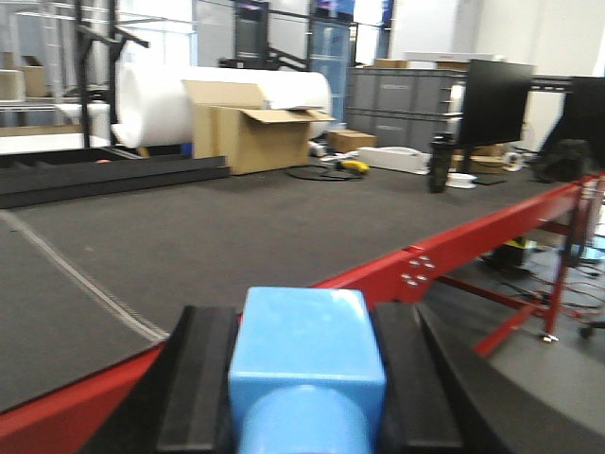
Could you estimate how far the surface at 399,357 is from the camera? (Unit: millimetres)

100 mm

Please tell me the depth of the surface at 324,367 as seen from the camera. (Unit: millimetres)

95 mm

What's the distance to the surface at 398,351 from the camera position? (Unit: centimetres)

10.1 cm

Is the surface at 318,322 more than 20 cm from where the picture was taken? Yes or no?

no

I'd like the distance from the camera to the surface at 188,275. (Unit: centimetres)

88.0 cm

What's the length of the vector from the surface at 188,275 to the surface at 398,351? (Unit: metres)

0.816 m

